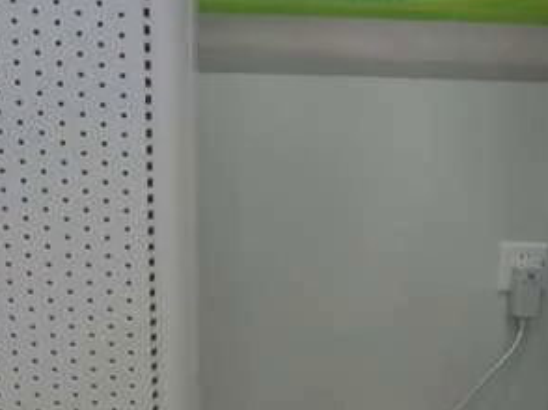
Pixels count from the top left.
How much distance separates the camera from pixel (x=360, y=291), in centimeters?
121.3 centimeters.
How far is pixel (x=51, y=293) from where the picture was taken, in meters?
0.659 meters.
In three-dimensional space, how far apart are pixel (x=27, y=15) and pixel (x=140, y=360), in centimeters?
30.6 centimeters.
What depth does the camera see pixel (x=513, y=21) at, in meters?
1.173 meters.
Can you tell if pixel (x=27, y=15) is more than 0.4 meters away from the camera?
Yes.
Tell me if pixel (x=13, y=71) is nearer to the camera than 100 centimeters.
Yes.
